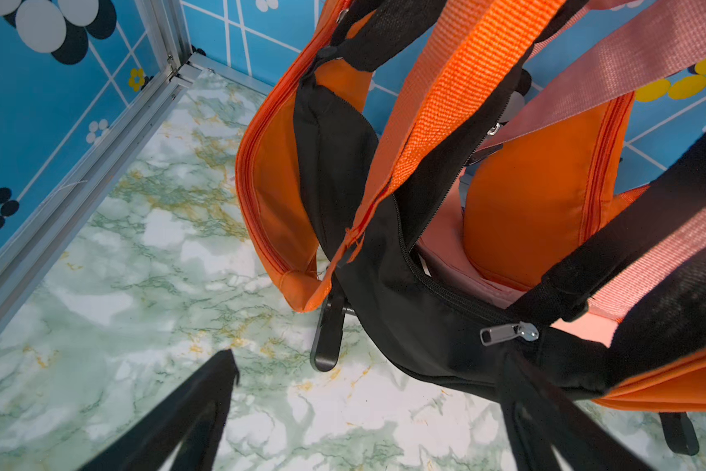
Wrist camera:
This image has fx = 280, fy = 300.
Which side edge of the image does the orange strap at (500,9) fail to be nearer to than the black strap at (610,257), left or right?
right

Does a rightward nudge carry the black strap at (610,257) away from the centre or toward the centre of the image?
away from the centre

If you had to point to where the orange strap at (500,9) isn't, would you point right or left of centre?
left

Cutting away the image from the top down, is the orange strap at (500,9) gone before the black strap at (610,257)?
yes

